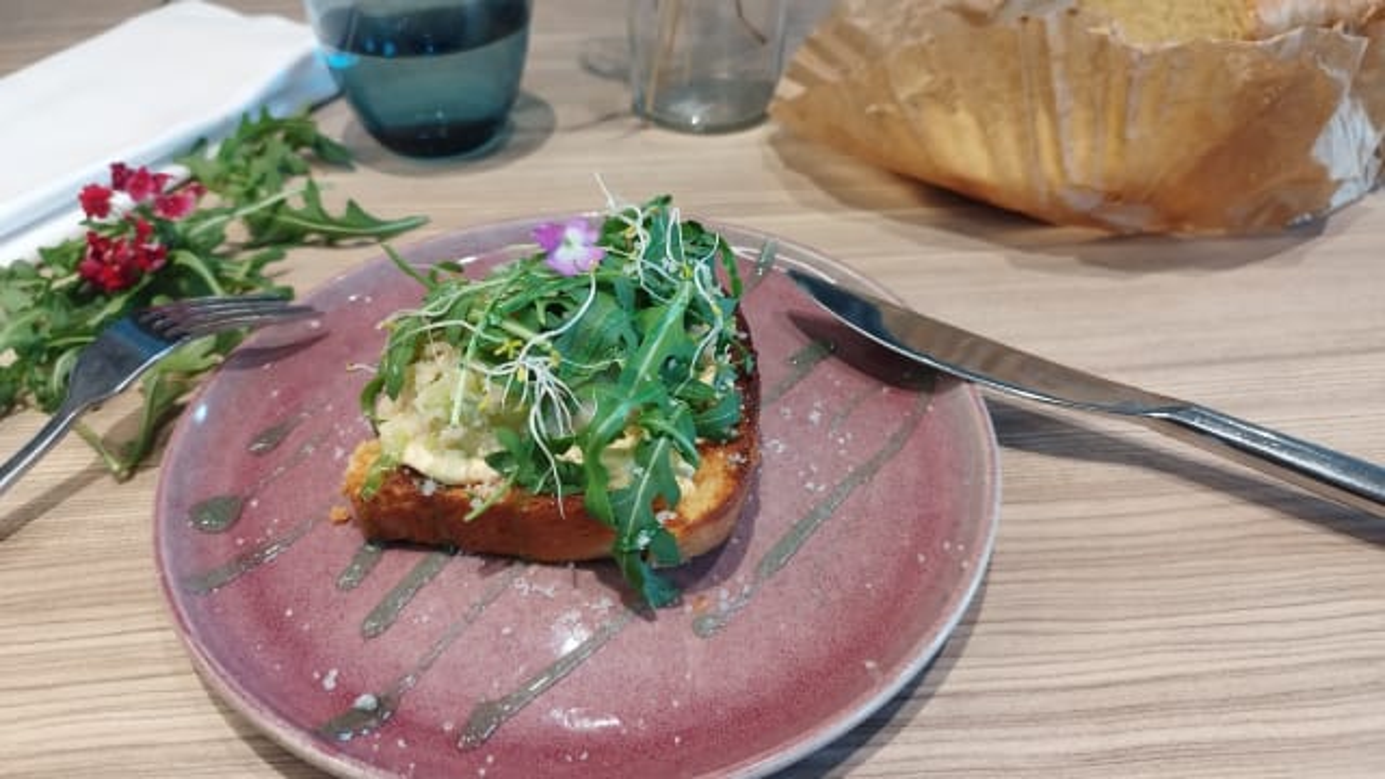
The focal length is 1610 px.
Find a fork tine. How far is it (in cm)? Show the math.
Location: (219, 314)
Edge pixels: (139, 321), (312, 308)
Span in the image = sqrt((312 - 139)^2 + (321 - 308)^2) = 173 px
Real span ≈ 5.0 cm
Depth = focal length * real span / span in the image = 1610 * 5.0 / 173 = 46.5 cm
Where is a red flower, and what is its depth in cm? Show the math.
Location: (122, 258)
Edge pixels: (78, 273), (161, 245)
Span in the image = sqrt((161 - 78)^2 + (273 - 245)^2) = 88 px
Real span ≈ 2.7 cm
Depth = focal length * real span / span in the image = 1610 * 2.7 / 88 = 49.4 cm
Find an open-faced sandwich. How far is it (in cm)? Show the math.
Location: (570, 401)
Edge pixels: (345, 492), (747, 332)
Span in the image = sqrt((747 - 345)^2 + (492 - 332)^2) = 433 px
Real span ≈ 11.0 cm
Depth = focal length * real span / span in the image = 1610 * 11.0 / 433 = 40.9 cm
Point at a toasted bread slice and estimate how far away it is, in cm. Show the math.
Location: (555, 513)
Edge pixels: (355, 522), (749, 487)
Span in the image = sqrt((749 - 355)^2 + (522 - 487)^2) = 396 px
Real span ≈ 9.9 cm
Depth = focal length * real span / span in the image = 1610 * 9.9 / 396 = 40.2 cm
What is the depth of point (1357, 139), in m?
0.524
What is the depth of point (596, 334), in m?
0.410
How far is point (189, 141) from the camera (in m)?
0.575
